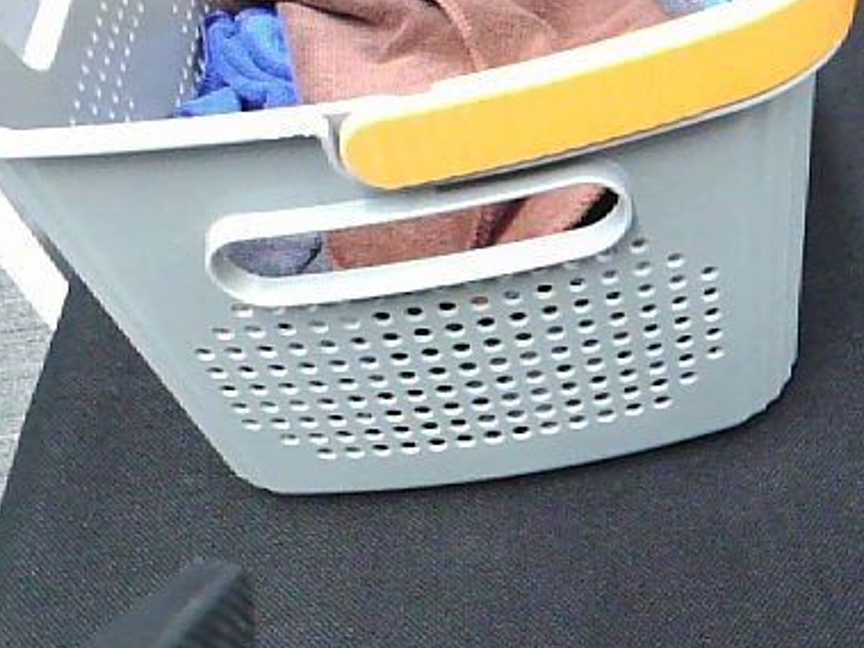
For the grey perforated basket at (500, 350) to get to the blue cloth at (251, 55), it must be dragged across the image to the left.
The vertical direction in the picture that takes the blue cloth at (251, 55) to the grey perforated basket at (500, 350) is down.
